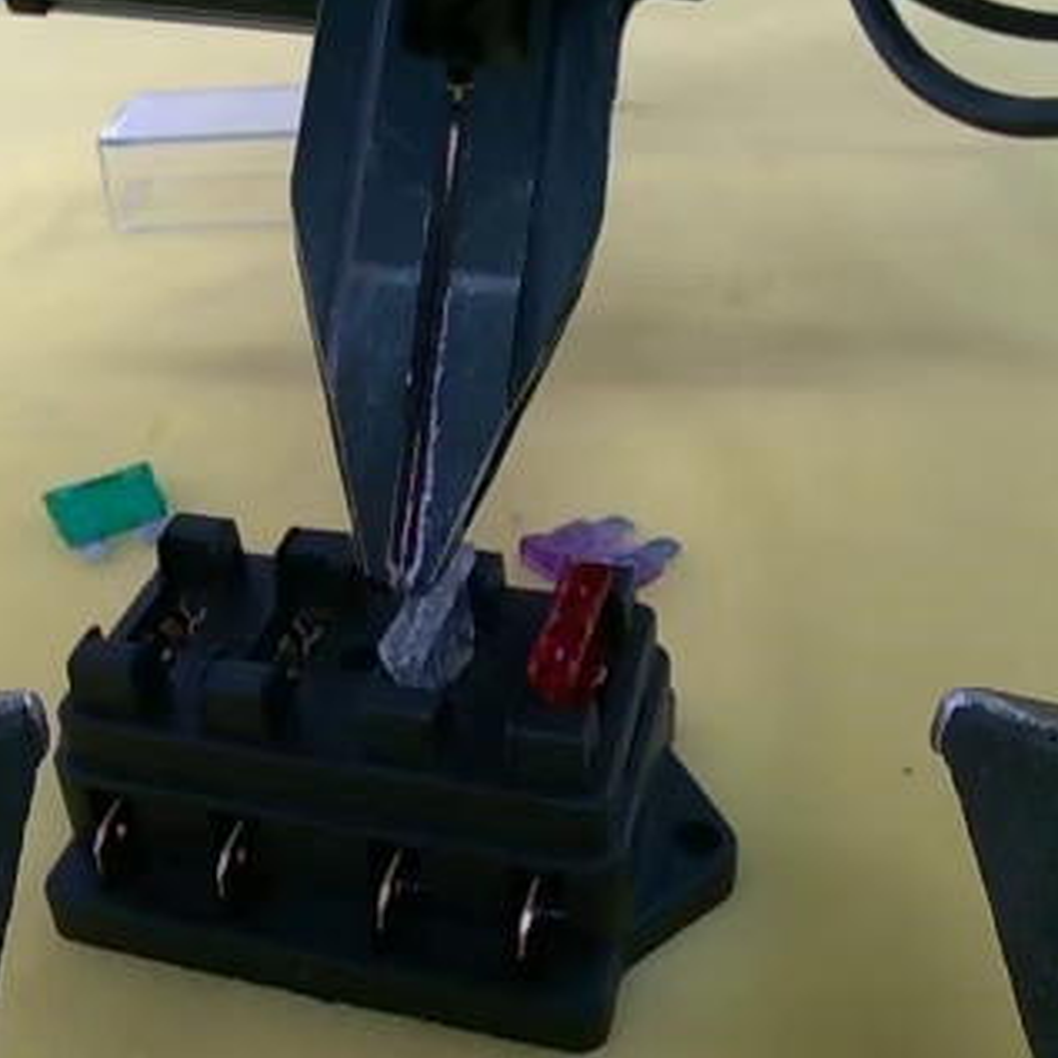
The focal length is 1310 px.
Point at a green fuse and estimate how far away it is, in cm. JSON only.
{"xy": [108, 505], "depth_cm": 21.5}
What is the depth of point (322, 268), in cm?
13.3
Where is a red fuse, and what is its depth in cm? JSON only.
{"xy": [579, 635], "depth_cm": 13.1}
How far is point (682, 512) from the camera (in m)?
0.198
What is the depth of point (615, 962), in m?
0.131
